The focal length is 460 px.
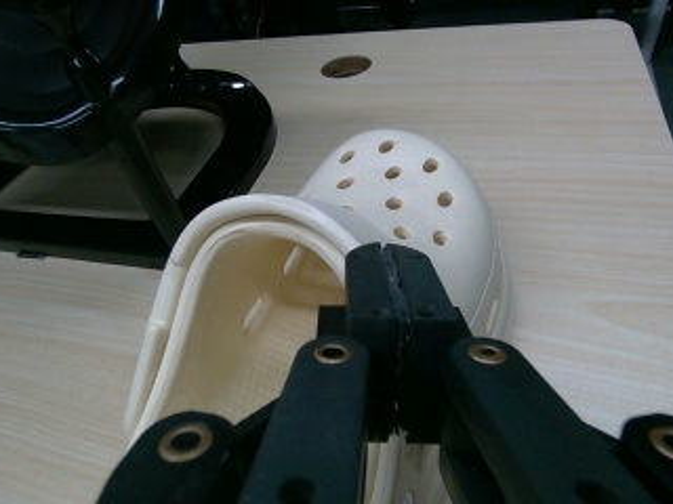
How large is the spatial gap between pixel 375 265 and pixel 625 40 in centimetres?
41.2

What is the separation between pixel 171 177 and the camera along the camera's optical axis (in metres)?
0.35

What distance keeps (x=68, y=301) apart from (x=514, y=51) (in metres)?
0.40

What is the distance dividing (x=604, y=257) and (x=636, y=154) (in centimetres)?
9.6

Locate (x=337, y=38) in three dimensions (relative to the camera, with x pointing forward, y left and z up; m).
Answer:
(0.494, -0.001, 0.232)

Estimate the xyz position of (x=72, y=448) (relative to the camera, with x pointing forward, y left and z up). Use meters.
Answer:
(0.206, 0.118, -0.088)

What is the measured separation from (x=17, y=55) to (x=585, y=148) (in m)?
0.32

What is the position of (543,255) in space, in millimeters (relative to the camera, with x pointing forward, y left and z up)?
(237, -109, -2)

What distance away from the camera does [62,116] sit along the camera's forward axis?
203 millimetres

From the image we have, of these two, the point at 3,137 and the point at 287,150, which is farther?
the point at 287,150

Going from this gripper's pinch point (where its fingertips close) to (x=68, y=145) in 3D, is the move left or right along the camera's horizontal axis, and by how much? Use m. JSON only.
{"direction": "left", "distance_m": 0.131}

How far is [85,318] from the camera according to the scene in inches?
10.34

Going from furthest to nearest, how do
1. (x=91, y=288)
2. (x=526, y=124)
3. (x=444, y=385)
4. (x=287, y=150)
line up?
(x=287, y=150)
(x=526, y=124)
(x=91, y=288)
(x=444, y=385)

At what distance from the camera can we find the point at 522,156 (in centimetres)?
29.7

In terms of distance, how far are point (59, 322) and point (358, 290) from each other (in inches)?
9.49

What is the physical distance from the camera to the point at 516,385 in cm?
6.3

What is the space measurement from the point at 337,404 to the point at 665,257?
23.2 cm

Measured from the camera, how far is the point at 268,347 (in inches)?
7.62

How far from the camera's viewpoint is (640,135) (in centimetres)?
29.3

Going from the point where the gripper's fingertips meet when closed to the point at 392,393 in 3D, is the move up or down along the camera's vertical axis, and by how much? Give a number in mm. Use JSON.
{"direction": "down", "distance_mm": 19}

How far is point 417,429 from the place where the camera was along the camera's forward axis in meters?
0.08

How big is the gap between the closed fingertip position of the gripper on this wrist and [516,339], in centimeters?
12.2

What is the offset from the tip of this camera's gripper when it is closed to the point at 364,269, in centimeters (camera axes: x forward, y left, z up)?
(-1.4, 0.5, 0.3)

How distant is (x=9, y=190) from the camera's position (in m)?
0.38

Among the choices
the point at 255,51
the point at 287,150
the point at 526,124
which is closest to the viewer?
the point at 526,124

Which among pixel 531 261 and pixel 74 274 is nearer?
pixel 531 261

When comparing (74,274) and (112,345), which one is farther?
(74,274)
